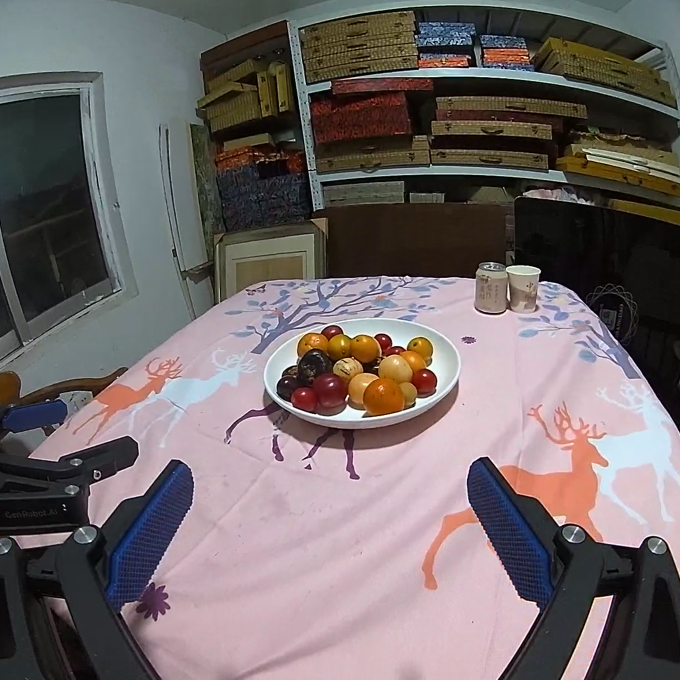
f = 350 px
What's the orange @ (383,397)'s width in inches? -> 1.7 inches
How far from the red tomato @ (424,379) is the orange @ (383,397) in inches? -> 2.8 inches
